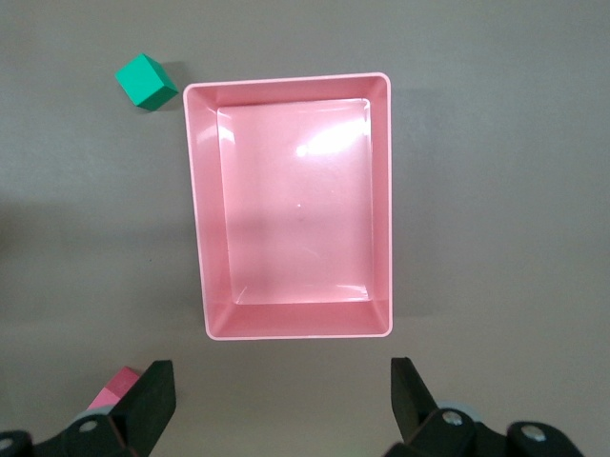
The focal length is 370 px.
Question: checking depth order, the surface at 66,49 or the surface at 127,404 nearer the camera?
Answer: surface at 127,404

Question: I'd like the distance from the camera to the surface at 587,49. Measure in cm. Just the number.
Answer: 49

Question: At what distance from the camera does the surface at 314,32 appear in cm? Just the number.
Answer: 50

